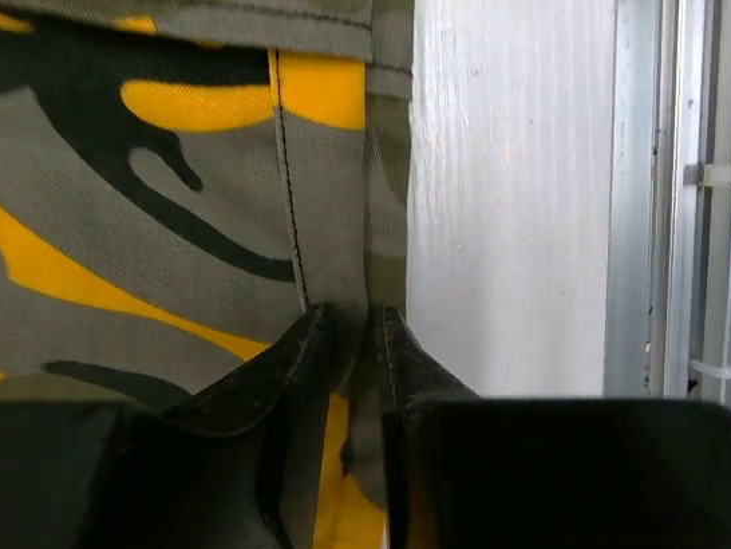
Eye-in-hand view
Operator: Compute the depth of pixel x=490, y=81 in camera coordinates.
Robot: 0.154 m
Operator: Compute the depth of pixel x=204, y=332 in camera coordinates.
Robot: 0.142 m
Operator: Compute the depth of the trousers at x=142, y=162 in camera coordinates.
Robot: 0.130 m
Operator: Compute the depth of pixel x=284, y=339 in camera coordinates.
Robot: 0.113 m
